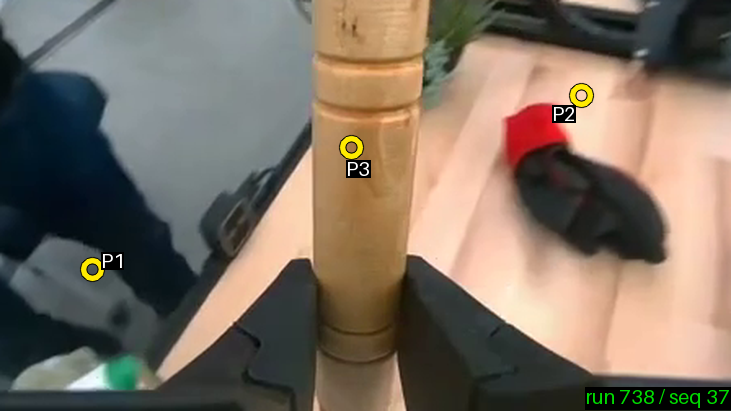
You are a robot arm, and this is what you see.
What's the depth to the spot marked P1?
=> 1479 mm
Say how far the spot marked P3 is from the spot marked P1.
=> 1626 mm
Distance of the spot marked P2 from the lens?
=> 648 mm
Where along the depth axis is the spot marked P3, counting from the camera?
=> 81 mm
